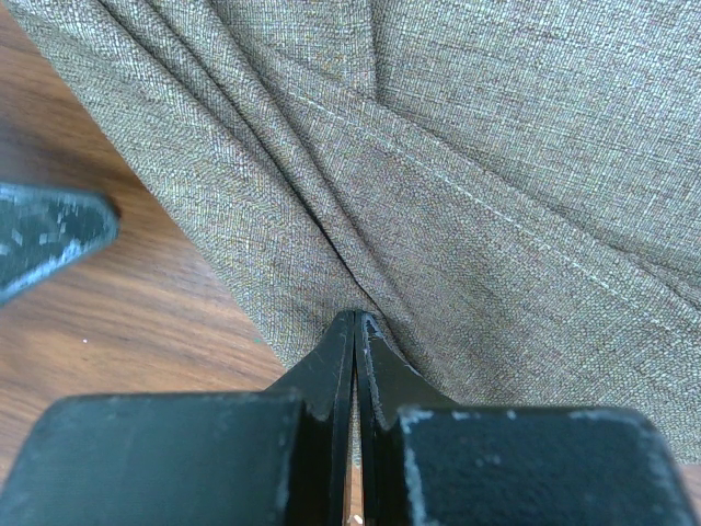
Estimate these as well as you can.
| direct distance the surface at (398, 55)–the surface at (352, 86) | 1.5 cm |
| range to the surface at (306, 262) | 13.5 cm |
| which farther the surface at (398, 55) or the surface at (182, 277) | the surface at (182, 277) |
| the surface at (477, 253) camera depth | 13.1 cm |
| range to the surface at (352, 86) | 12.4 cm |
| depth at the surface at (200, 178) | 12.7 cm |
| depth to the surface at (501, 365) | 14.1 cm |
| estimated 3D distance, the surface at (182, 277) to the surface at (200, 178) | 5.3 cm |
